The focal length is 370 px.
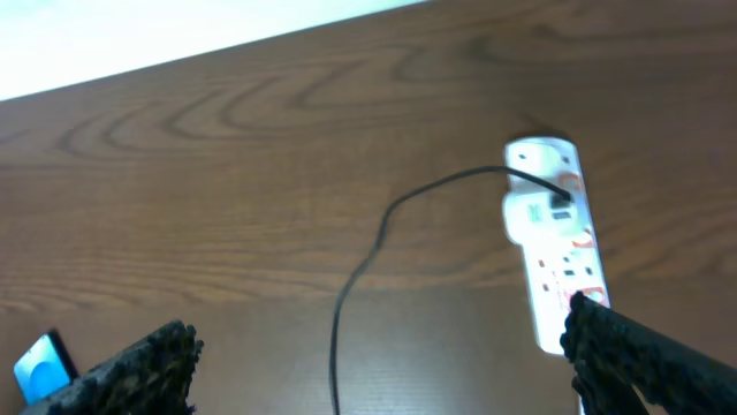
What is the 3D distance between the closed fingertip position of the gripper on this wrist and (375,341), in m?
0.327

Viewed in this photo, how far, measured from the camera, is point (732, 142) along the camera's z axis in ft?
1.163

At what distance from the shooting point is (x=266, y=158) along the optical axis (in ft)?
1.576

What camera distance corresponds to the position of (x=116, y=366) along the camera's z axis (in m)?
0.073

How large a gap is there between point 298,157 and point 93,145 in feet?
1.125

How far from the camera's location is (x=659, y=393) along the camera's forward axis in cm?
6.2

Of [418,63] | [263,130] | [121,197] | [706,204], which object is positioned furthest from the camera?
[121,197]

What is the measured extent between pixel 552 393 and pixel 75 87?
78.2 cm

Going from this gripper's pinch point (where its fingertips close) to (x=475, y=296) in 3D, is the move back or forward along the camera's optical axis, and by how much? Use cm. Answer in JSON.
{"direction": "forward", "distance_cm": 29.0}

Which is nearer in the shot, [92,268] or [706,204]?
[706,204]

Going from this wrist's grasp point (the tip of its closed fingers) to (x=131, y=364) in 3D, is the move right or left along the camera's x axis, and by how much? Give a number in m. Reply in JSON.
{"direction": "left", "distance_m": 0.047}

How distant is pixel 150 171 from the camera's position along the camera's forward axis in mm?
524

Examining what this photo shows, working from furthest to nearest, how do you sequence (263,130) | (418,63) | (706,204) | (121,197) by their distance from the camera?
(121,197) → (263,130) → (418,63) → (706,204)

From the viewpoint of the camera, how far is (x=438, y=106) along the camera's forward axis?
1.428 feet

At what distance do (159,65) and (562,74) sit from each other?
551 millimetres

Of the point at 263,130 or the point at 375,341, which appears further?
the point at 263,130

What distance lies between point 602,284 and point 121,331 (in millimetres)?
565

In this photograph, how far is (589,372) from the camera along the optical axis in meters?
0.083

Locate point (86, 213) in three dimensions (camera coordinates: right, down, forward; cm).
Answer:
(-40.5, 1.2, 53.9)

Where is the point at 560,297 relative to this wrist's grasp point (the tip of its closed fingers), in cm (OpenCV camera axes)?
(18.0, 5.0, 24.8)

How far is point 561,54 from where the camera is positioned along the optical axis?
0.410 metres

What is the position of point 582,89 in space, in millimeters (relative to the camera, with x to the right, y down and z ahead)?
(233, -125, 398)

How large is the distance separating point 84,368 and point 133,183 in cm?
25.3

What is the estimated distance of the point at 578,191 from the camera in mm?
333

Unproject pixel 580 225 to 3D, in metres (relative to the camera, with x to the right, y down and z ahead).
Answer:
(0.189, 0.017, 0.325)

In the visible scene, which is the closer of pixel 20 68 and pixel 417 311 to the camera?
pixel 417 311

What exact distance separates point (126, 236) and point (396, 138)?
1.296 ft
